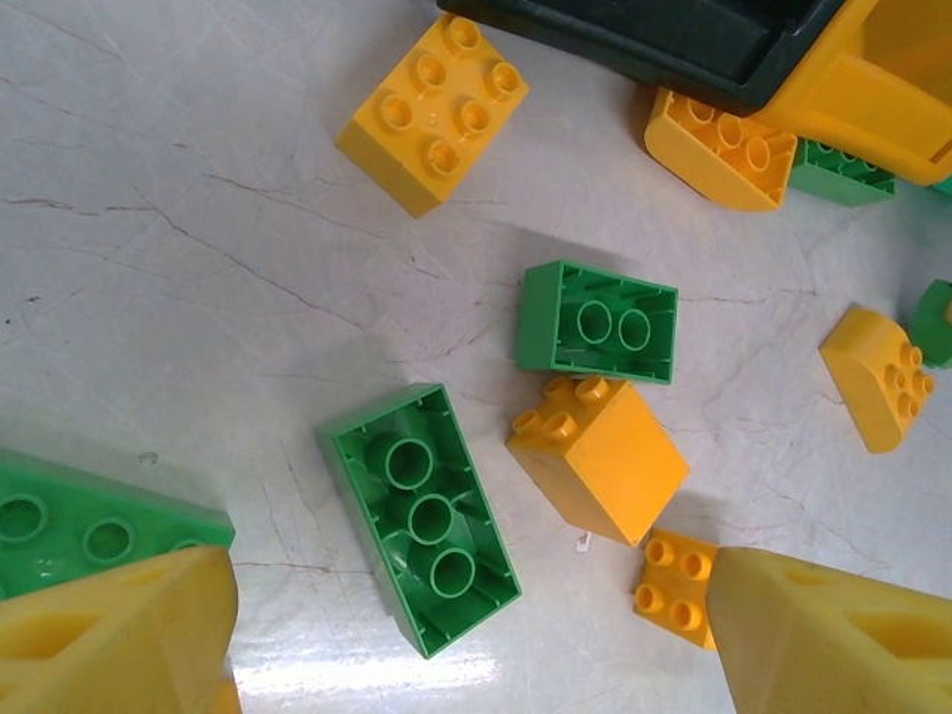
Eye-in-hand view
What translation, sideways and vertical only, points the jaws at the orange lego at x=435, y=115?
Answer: The offset is 0.009 m left and 0.063 m up.
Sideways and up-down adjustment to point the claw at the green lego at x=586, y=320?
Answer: Shift it 0.037 m right and 0.003 m up.
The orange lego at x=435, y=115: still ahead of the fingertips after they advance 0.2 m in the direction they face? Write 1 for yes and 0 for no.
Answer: 0
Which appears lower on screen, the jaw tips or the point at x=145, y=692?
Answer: The point at x=145, y=692 is lower in the photo.
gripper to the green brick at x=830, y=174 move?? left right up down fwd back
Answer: Should be 0.145 m right, 0.037 m up and 0.172 m forward.
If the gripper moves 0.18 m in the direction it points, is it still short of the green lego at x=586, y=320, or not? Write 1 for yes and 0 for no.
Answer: 0
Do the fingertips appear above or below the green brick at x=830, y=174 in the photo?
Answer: In the photo, the fingertips are below the green brick at x=830, y=174.
